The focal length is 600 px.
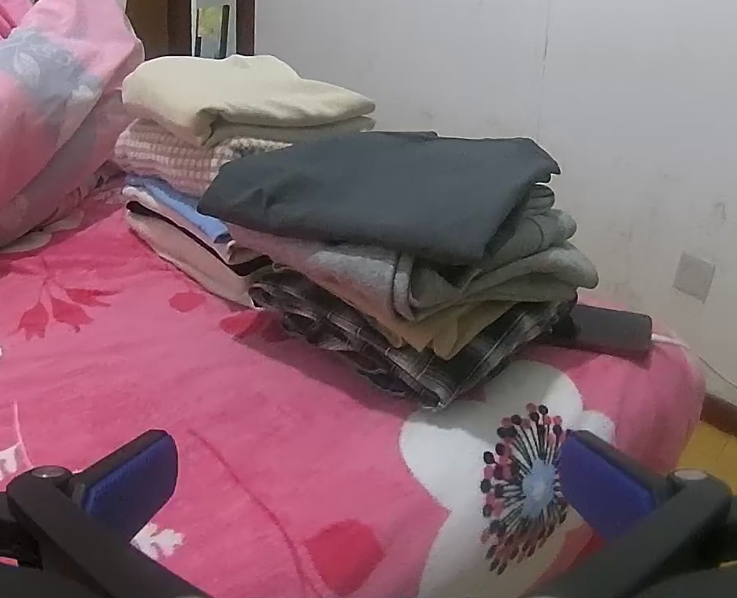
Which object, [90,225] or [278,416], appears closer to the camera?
[278,416]

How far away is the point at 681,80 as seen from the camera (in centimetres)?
105.9

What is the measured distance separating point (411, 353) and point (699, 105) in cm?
98.1

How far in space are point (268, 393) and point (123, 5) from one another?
0.792 metres

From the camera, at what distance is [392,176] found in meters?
0.461

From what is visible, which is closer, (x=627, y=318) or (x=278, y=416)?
(x=278, y=416)

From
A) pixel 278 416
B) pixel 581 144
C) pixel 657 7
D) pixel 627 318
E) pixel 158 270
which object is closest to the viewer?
pixel 278 416

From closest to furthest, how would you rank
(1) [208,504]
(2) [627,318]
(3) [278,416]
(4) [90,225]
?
(1) [208,504]
(3) [278,416]
(2) [627,318]
(4) [90,225]

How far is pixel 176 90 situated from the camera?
22.98 inches

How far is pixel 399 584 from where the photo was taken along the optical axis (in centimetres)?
34.3

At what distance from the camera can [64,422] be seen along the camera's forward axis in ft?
1.415

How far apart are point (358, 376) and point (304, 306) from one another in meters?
0.076

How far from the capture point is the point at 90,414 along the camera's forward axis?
44.5cm

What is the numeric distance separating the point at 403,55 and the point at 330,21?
0.350 meters

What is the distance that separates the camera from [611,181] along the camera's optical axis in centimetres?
125.7

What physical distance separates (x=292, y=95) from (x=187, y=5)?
247.0cm

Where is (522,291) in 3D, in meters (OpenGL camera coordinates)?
(0.121, 0.006, -0.464)

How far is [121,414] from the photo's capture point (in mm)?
448

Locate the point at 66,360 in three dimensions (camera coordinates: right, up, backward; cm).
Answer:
(-28.6, -5.9, -51.7)

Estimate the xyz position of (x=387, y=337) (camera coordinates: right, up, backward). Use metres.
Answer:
(0.015, -0.030, -0.466)

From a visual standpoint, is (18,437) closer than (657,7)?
Yes

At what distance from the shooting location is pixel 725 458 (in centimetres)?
113.3

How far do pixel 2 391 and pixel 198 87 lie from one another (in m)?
0.364
